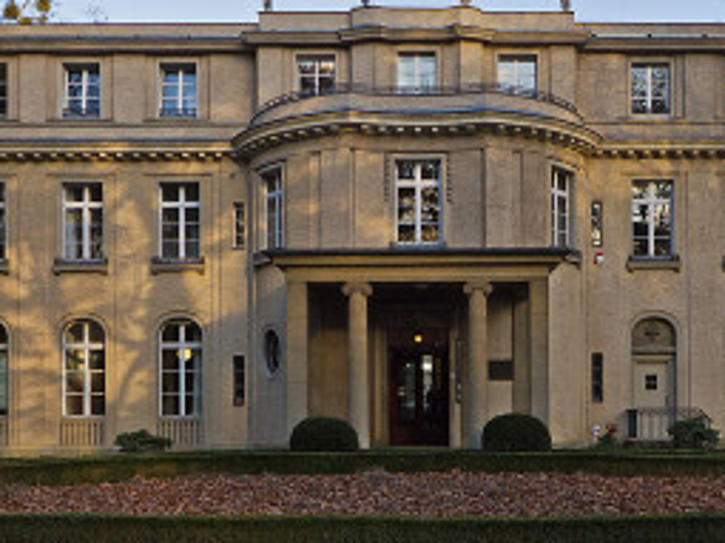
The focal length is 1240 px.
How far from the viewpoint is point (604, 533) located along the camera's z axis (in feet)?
40.8

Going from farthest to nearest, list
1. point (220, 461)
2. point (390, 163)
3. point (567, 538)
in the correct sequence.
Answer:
point (390, 163) → point (220, 461) → point (567, 538)

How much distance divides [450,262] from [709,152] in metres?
8.21

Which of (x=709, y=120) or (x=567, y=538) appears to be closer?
(x=567, y=538)

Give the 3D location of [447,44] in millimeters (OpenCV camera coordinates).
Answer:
(2123, -5658, 30443)

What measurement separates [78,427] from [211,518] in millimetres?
19694

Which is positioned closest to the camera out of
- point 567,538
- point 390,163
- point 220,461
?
point 567,538

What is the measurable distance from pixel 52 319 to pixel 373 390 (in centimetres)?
846

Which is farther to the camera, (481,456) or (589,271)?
(589,271)

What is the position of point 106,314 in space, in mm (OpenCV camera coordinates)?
(-6403, 1048, 31992)

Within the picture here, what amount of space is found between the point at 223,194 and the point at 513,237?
25.7 feet

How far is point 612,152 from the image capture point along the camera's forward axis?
30767 mm

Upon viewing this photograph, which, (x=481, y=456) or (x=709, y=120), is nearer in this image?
(x=481, y=456)

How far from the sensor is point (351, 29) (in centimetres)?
3051

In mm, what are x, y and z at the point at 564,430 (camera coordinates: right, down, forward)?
(4797, 3771, 29261)

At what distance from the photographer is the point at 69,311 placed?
32.1m

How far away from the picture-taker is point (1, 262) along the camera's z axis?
32.0 meters

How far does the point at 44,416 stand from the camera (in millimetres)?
32019

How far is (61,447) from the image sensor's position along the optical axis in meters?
31.8

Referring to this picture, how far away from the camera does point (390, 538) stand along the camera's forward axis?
12.8 m

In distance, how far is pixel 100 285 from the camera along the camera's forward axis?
32045mm

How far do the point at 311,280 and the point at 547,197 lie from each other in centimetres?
585

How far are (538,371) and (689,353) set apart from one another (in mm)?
5554
